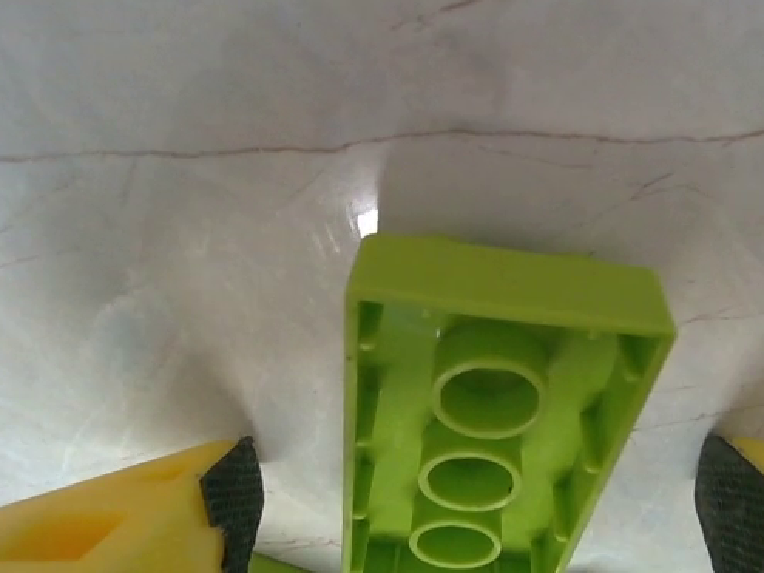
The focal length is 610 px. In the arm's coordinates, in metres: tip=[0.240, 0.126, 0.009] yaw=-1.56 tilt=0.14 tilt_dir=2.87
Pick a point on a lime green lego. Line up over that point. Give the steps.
Lime green lego: pixel (500, 366)
Spot straight below the gripper: (477, 470)
Gap right in the image ~ 0.003 m
Gap up in the image ~ 0.034 m
Image right, in the arm's axes = (cos(yaw), sin(yaw)) = (cos(-1.56), sin(-1.56)) = (0.011, -1.000)
Image up, in the arm's axes = (-sin(yaw), cos(yaw)) = (1.000, 0.011)
Move = gap right * image right + gap up * image up = 0.003 * (0.011, -1.000) + 0.034 * (1.000, 0.011) = (0.034, -0.003) m
New position = tip + move = (0.240, 0.126) + (0.034, -0.003) = (0.274, 0.123) m
Length of the move = sqrt(0.034**2 + (-0.003)**2) = 0.034 m
Lined up to begin with (within 0.02 m)? 0.034 >= 0.02, so no
